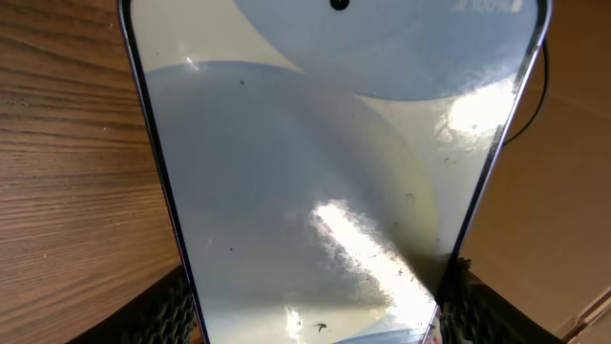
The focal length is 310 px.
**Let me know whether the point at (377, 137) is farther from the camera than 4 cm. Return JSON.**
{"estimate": true}

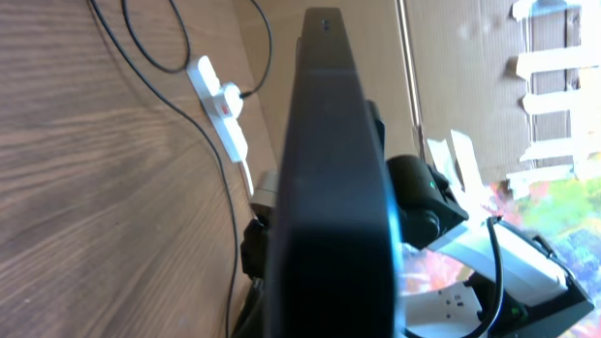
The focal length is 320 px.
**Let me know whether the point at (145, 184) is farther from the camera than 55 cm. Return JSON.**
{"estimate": false}

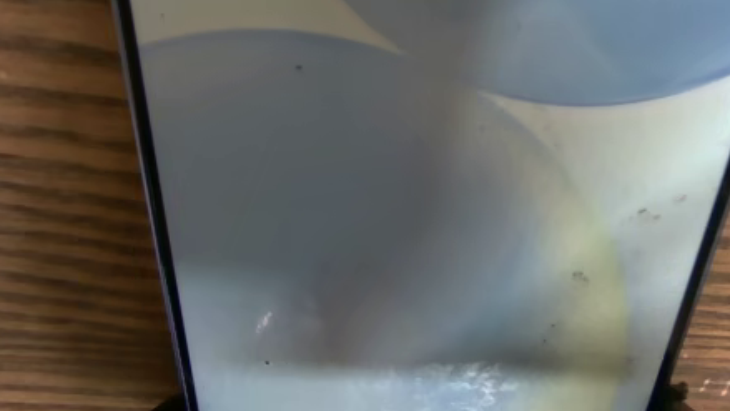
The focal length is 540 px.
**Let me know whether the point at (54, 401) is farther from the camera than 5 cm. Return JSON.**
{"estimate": true}

